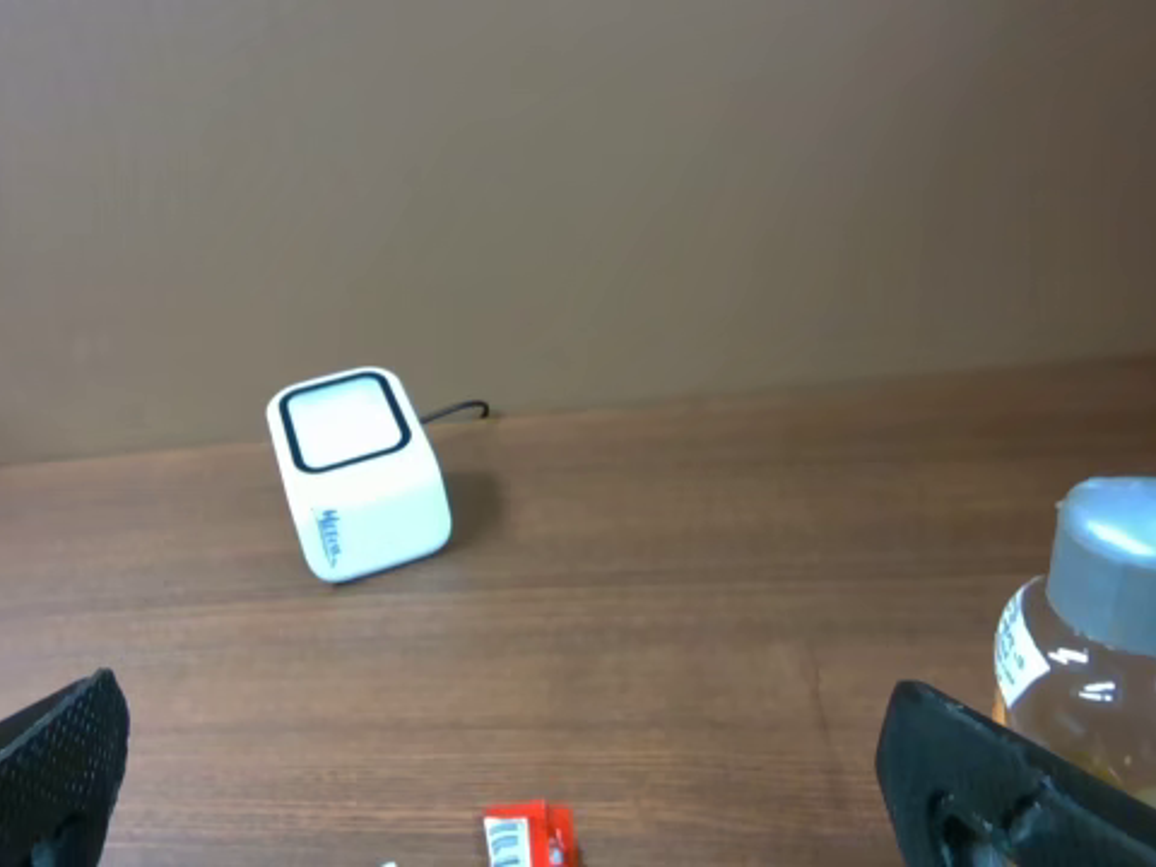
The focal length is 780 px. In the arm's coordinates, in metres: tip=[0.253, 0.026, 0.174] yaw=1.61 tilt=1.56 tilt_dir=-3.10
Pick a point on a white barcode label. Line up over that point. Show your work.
White barcode label: at (506, 832)
Where the gripper would land: below the image
Gap right in the image ≈ -0.026 m
Gap up in the image ≈ 0.125 m
Image right, in the arm's axes = (cos(yaw), sin(yaw)) = (cos(1.61), sin(1.61)) = (-0.039, 0.999)
Image up, in the arm's axes = (-sin(yaw), cos(yaw)) = (-0.999, -0.039)
Move = gap right · image right + gap up · image up = -0.026 · (-0.039, 0.999) + 0.125 · (-0.999, -0.039) = (-0.124, -0.031) m
New position = tip + move = (0.253, 0.026) + (-0.124, -0.031) = (0.129, -0.005) m
Distance to move = √((-0.124)² + (-0.031)²) = 0.128 m
Lined up already (within 0.02 m)? 0.128 ≥ 0.02, so no
